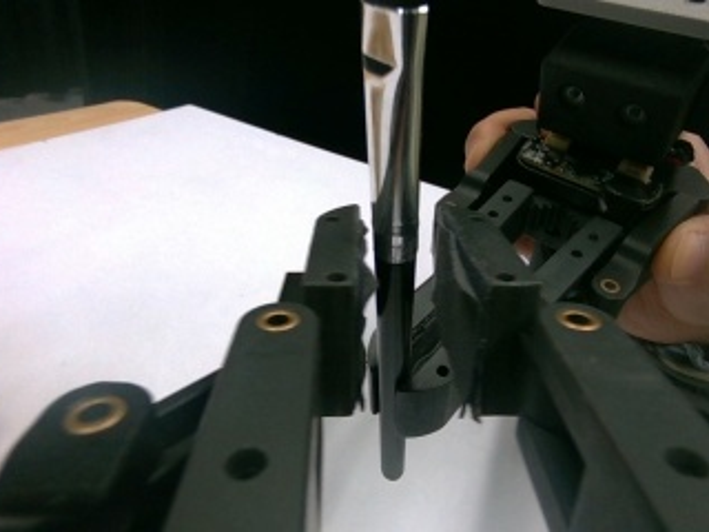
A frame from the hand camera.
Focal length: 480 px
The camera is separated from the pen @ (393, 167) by 8.3 centimeters.
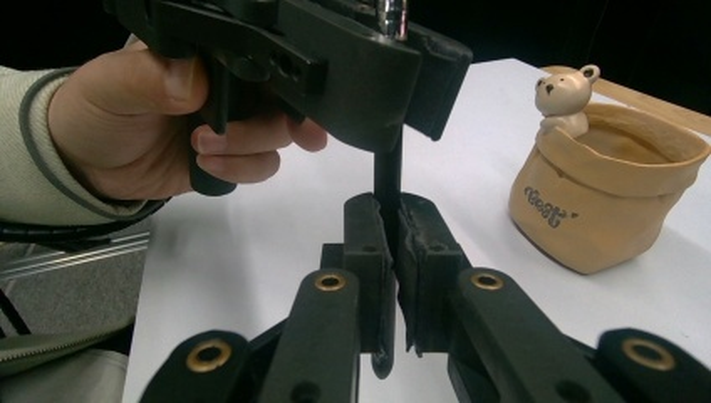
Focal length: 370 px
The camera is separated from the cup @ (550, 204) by 21.1 centimeters.
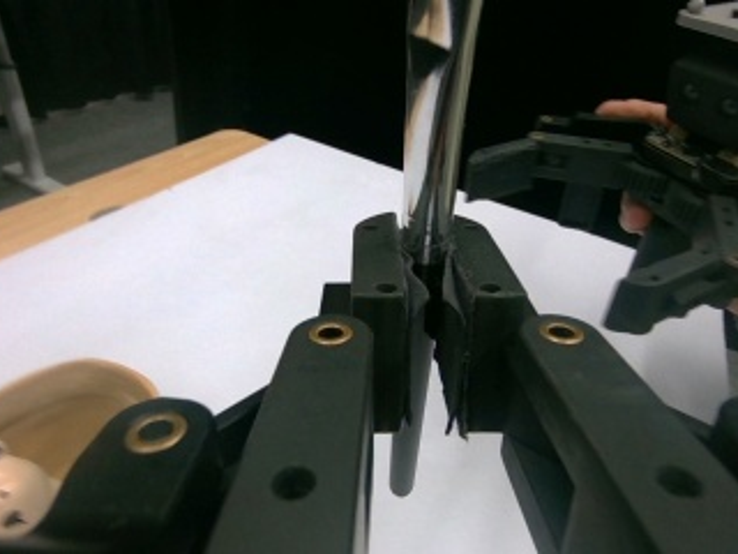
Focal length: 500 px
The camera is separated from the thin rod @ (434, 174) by 9.4 centimeters.
